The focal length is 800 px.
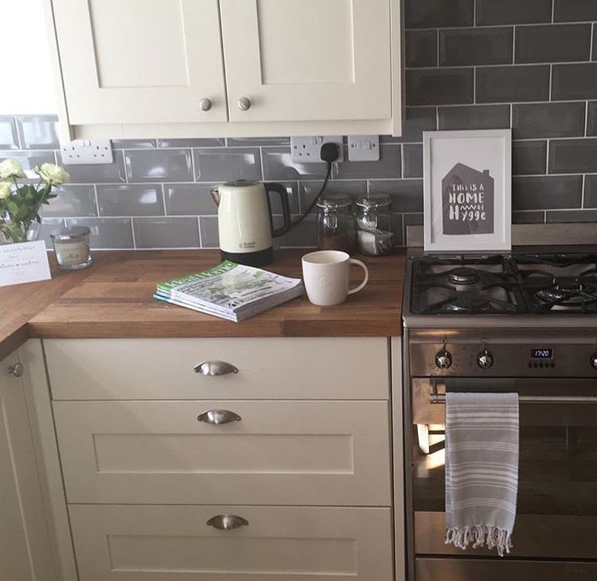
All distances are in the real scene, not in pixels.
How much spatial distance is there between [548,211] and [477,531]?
927mm

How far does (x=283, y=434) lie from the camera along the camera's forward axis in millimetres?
1885

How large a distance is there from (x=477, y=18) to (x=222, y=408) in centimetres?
122

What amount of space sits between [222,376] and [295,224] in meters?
0.64

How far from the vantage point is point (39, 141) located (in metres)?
2.37

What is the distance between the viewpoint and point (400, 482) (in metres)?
1.89

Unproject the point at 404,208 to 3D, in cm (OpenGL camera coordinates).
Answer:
(30, 24, -230)

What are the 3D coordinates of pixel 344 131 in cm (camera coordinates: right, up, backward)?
(11, 39, -195)

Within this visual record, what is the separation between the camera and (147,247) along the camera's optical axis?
2424 millimetres

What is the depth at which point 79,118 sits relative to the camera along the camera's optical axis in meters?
1.96

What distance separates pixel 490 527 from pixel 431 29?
128cm

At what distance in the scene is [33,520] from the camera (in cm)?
191

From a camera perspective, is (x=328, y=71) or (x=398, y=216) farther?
(x=398, y=216)

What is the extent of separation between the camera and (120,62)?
191 centimetres

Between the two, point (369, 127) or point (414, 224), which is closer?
point (369, 127)

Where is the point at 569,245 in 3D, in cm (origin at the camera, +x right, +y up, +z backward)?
(77, 13, -226)

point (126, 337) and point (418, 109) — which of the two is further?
point (418, 109)

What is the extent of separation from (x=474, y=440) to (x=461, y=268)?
48 centimetres

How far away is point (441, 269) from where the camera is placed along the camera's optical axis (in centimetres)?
210

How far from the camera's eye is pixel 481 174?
222 cm

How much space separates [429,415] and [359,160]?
82 centimetres
